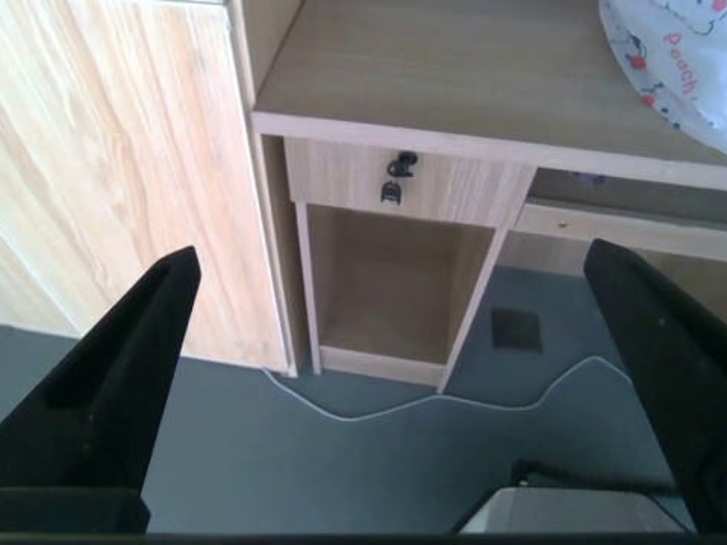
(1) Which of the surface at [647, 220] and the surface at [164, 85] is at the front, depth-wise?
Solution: the surface at [164, 85]
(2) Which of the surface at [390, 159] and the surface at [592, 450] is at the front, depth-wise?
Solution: the surface at [390, 159]
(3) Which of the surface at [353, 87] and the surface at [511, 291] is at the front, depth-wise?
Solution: the surface at [353, 87]
